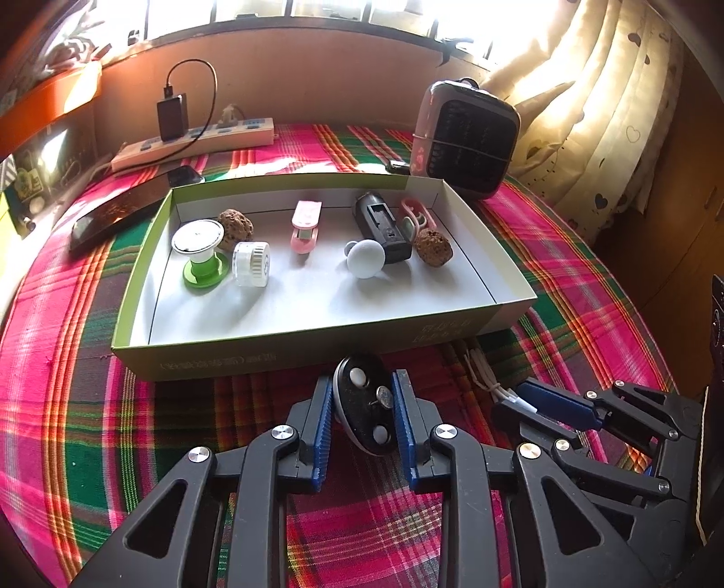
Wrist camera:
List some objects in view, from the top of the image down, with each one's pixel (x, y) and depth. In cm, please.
black power adapter: [172, 111], 24.1 cm
power strip: [248, 133], 29.9 cm
black portable speaker: [465, 137], 23.7 cm
black smartphone: [397, 167], 31.0 cm
pink nail clipper: [415, 217], 21.3 cm
pink nail clipper: [305, 219], 17.6 cm
black plastic device: [375, 220], 19.4 cm
brown round nut: [237, 228], 16.2 cm
white round knob: [197, 240], 13.9 cm
brown round nut: [434, 248], 18.8 cm
white round knob: [366, 258], 17.3 cm
white ribbed plastic cap: [251, 260], 14.6 cm
green white cardboard box: [311, 310], 16.3 cm
white round knob: [358, 377], 11.2 cm

